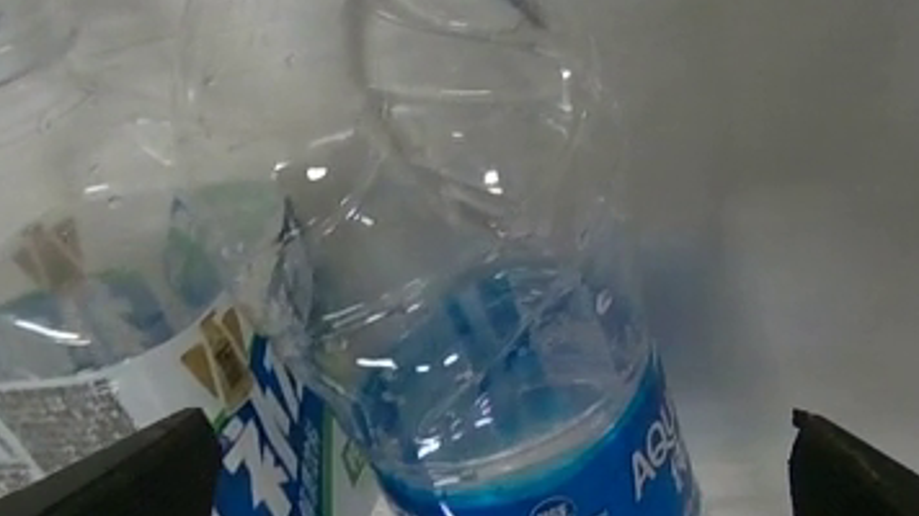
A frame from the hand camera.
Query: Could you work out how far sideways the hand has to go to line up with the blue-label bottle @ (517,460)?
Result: Close to 2 mm to the right.
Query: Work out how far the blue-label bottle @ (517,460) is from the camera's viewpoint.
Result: Its depth is about 161 mm.
